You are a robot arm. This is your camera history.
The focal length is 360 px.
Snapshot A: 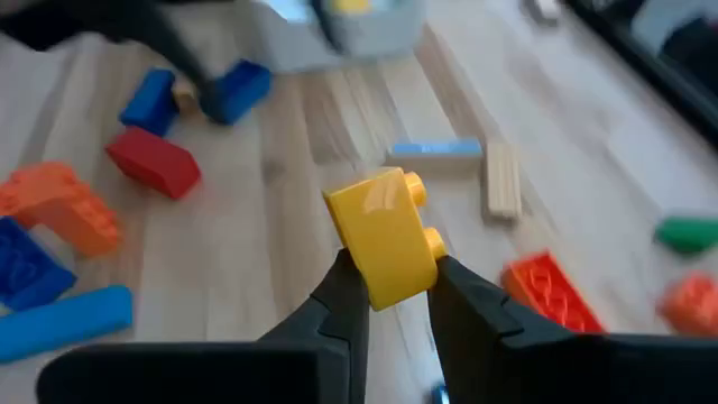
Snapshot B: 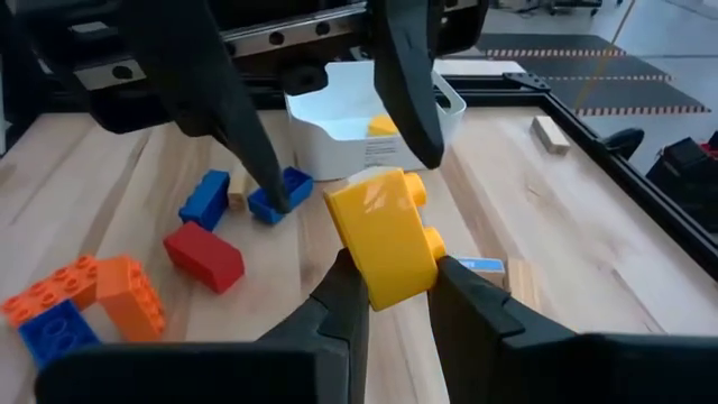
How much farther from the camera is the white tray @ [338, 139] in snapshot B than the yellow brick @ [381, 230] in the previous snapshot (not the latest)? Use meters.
0.291 metres.

